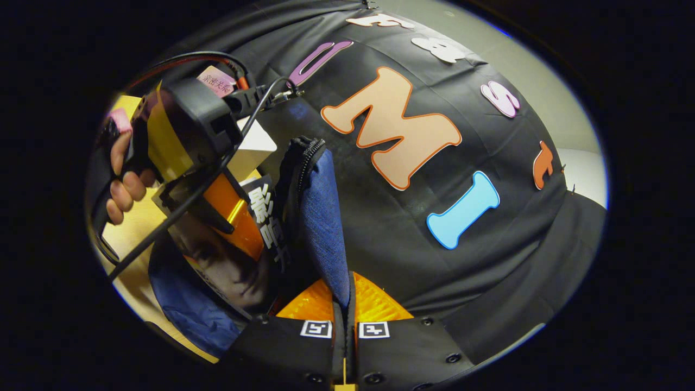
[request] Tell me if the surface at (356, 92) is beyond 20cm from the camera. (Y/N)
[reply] Y
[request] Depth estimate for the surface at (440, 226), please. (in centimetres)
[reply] 49.3cm
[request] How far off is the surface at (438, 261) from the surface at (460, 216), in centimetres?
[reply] 19.0cm
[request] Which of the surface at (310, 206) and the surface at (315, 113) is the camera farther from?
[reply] the surface at (315, 113)
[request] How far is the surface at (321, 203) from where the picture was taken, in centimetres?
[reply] 8.7cm
